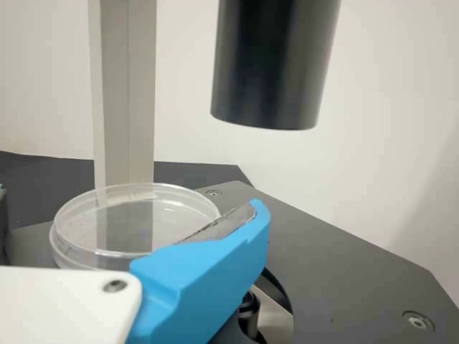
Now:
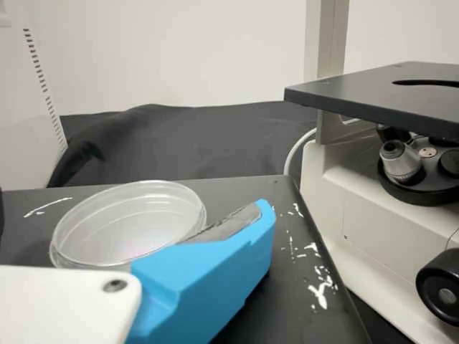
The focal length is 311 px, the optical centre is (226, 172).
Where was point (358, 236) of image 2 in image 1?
out of view
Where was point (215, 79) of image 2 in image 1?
[51, 111]
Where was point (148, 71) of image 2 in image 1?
out of view
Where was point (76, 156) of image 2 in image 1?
out of view
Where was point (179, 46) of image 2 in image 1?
out of view
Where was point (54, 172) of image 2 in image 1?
out of view
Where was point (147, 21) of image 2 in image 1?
out of view
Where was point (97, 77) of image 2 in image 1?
out of view
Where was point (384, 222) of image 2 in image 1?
out of view
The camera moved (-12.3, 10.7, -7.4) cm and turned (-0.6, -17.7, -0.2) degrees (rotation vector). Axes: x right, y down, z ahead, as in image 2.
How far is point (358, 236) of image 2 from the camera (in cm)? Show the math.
Same point in image 1: out of view, so can't triangulate
Depth ≈ 27.0 cm
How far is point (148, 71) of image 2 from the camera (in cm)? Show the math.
Same point in image 1: out of view, so can't triangulate
Depth ≈ 84.7 cm
